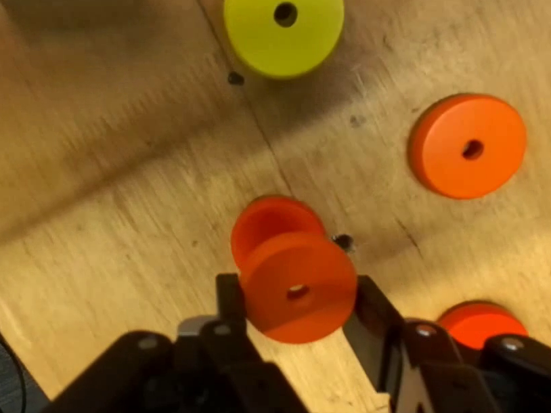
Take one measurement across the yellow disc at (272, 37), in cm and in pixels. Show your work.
True span ≈ 3.5 cm
Edges: (227, 37), (340, 37)
Span in the image = 340 - 227 = 113 px
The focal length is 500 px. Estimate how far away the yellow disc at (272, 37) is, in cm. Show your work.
Distance from the camera = focal length * true span / span in the image = 500 * 3.5 / 113 = 15.5 cm
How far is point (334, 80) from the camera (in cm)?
17.8
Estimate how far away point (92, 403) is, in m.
0.097
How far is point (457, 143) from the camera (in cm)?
17.3
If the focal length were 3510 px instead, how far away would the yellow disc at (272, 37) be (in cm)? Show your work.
Distance from the camera = focal length * true span / span in the image = 3510 * 3.5 / 113 = 108.7 cm
